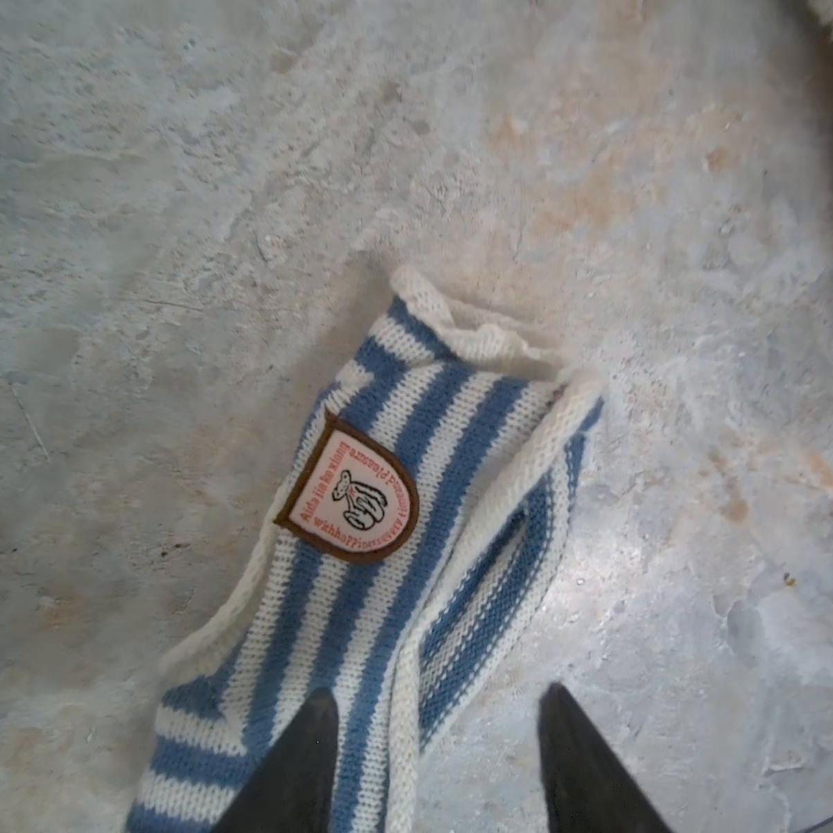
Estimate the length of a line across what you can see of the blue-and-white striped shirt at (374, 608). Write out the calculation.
Physical size: about 8.2 cm
Edge pixels: (257, 541), (488, 674)
Apparent size = sqrt((488 - 257)^2 + (674 - 541)^2) = 267 px
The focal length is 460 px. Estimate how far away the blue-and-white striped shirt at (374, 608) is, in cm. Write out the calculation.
Depth = focal length * physical size / apparent size = 460 * 8.2 / 267 = 14.1 cm
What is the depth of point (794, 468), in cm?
18.7
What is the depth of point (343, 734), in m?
0.14
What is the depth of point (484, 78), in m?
0.16
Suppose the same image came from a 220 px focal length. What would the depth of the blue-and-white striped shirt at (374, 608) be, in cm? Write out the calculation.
Depth = focal length * physical size / apparent size = 220 * 8.2 / 267 = 6.8 cm
